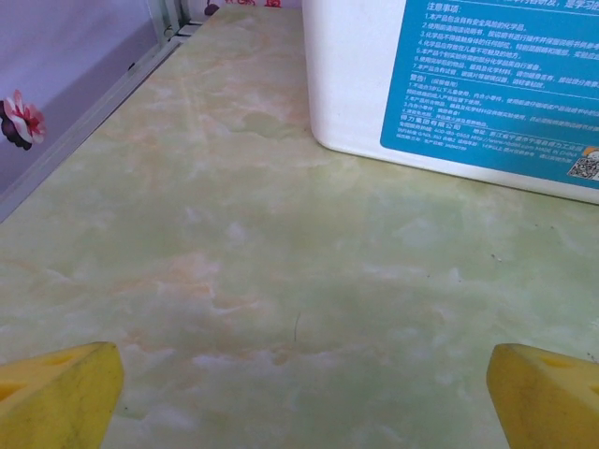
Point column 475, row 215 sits 20.7 centimetres from the camera.
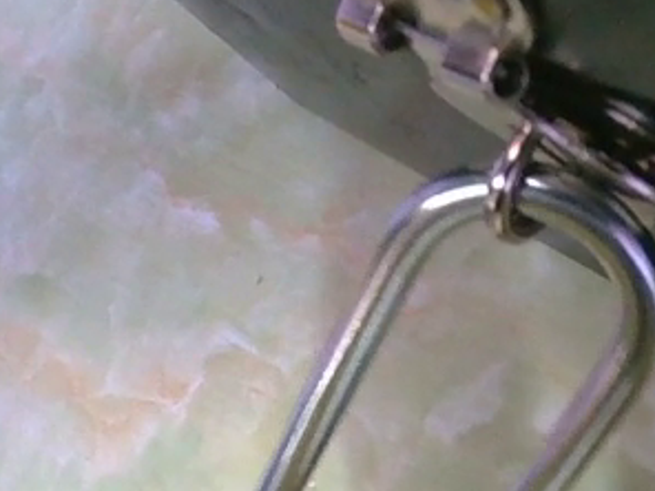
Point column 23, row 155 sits 24.8 centimetres from the camera.
